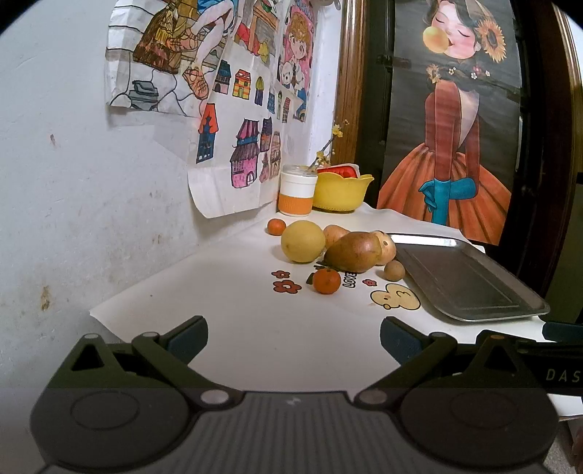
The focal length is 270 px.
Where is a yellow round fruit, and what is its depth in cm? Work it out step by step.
Pixel: (303, 241)
Endpoints: (280, 242), (325, 242)
Size in the image = 325 - 280 = 45 px
Real size ≈ 5.8 cm
Distance = focal length * real size / size in the image = 270 * 5.8 / 45 = 34.8 cm
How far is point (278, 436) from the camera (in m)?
0.05
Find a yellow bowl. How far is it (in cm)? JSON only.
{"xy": [340, 193], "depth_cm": 63.6}
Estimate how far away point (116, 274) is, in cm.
22.2
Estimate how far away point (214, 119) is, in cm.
31.5
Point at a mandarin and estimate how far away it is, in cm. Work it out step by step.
Pixel: (327, 280)
Endpoints: (312, 281), (341, 281)
Size in the image = 341 - 312 = 29 px
Real size ≈ 3.1 cm
Distance = focal length * real size / size in the image = 270 * 3.1 / 29 = 28.9 cm
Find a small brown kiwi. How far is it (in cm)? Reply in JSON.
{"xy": [394, 271], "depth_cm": 32.6}
